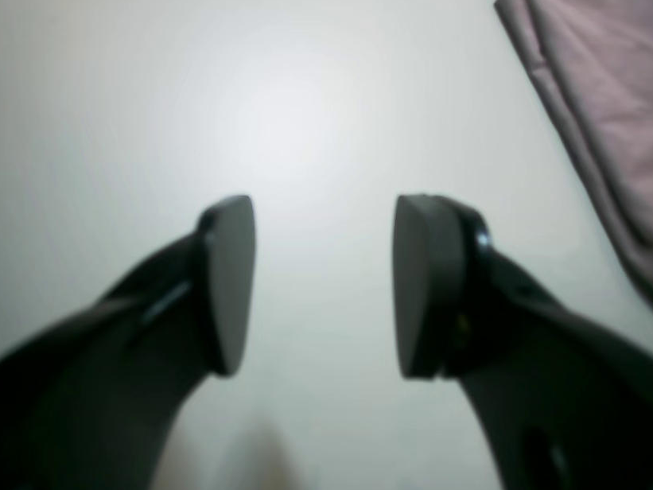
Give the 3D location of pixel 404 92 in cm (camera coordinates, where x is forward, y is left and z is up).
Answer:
(27.3, -4.9, 9.6)

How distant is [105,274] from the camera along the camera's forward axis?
21.0 centimetres

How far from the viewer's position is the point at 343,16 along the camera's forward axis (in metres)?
0.277

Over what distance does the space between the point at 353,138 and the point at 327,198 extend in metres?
0.042

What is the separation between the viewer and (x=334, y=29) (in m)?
0.273

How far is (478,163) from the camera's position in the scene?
0.895ft

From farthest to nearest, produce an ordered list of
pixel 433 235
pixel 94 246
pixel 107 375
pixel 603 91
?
1. pixel 603 91
2. pixel 94 246
3. pixel 433 235
4. pixel 107 375

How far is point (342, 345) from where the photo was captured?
22.8 cm

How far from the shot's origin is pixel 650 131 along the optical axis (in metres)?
0.306

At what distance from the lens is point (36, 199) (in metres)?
0.212

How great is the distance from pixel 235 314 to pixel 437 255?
1.91 inches

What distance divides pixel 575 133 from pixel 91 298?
0.995 feet

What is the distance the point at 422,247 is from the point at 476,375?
2.9 cm

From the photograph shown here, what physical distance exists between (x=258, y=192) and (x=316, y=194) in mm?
32

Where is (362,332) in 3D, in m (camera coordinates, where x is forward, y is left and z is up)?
(0.232, -0.019, -0.047)

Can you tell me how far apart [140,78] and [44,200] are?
3.25 inches

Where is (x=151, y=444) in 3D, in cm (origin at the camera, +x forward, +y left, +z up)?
(7.9, 3.2, -3.7)

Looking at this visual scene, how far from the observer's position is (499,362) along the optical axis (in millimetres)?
83

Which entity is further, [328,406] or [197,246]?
[328,406]

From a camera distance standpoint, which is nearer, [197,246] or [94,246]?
[197,246]

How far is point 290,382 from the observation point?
8.57 inches

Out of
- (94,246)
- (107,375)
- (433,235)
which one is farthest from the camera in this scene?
(94,246)
